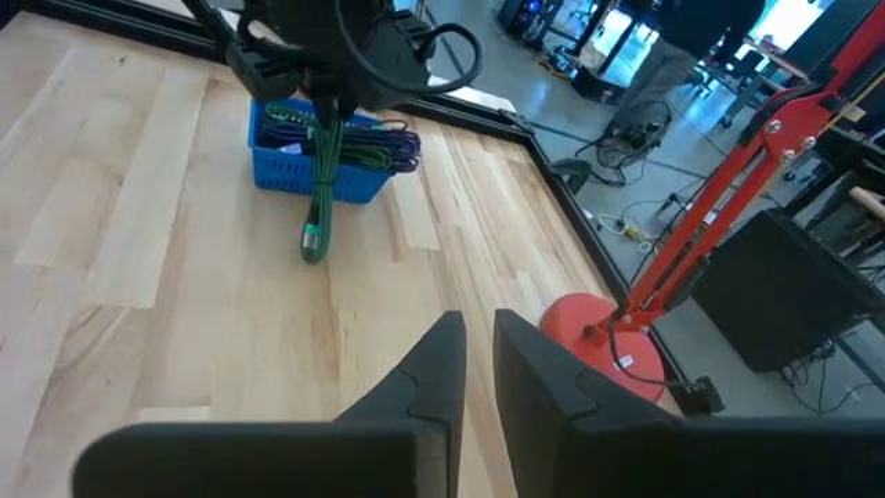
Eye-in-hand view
**What is the distance between the camera and the blue basket at (281, 168), in cm? A rough figure will do.**
45

**Is the blue basket at (281, 168) located at the right of the gripper, in this picture? Return a boolean.**
False

